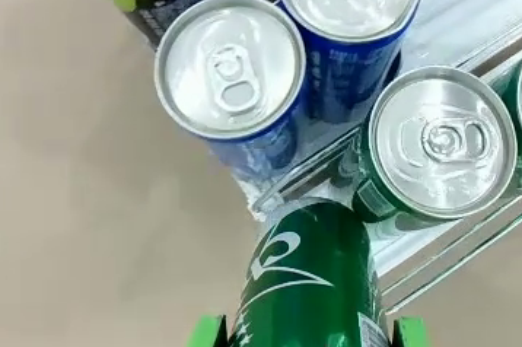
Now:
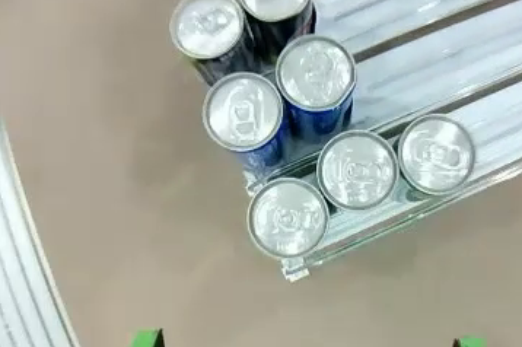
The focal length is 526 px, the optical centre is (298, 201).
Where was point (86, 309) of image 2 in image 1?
out of view
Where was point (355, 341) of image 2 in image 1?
out of view
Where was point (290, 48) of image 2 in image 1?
out of view
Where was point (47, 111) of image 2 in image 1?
out of view
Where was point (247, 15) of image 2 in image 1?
out of view
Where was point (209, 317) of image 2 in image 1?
out of view
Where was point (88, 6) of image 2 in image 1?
out of view
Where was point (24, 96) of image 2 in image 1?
out of view
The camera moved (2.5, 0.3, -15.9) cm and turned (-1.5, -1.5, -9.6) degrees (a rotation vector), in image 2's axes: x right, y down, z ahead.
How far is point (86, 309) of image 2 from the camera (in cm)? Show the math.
Match in image 1: out of view, so can't triangulate
Depth by eye ~ 47.8 cm
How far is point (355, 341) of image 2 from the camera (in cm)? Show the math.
Match in image 1: out of view, so can't triangulate
Depth by eye ~ 46.3 cm
